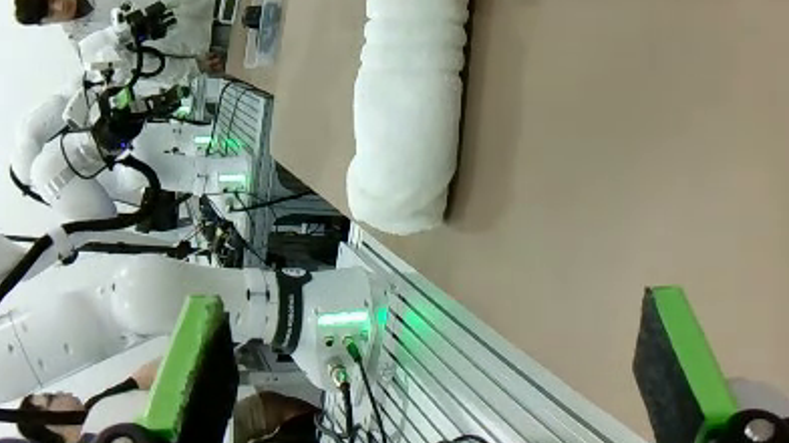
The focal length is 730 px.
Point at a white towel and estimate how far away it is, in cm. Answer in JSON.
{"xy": [407, 95], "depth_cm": 55.1}
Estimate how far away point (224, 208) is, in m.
2.190
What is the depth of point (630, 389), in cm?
37.3
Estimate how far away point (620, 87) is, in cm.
41.5
